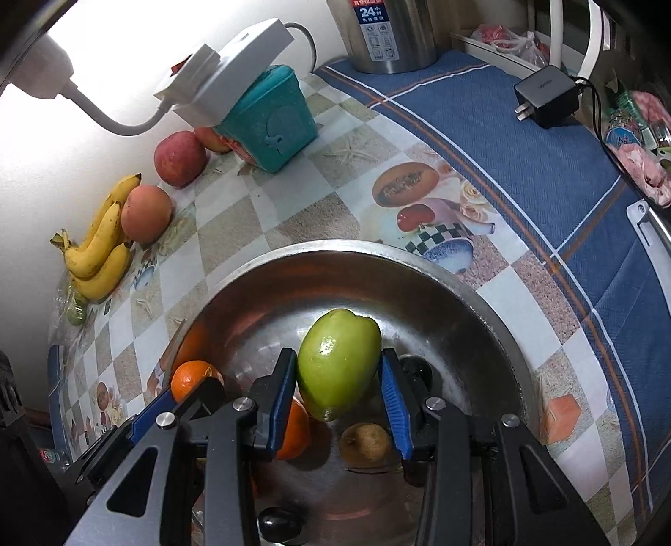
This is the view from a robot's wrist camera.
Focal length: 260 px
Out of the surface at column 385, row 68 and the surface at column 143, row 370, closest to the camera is the surface at column 143, row 370.
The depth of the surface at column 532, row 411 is 0.08m.
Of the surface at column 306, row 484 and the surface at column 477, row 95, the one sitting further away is the surface at column 477, row 95.
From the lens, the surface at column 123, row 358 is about 0.22m away.
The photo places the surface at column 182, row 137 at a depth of 0.26m.
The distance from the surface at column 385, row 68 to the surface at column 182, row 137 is 0.28m.
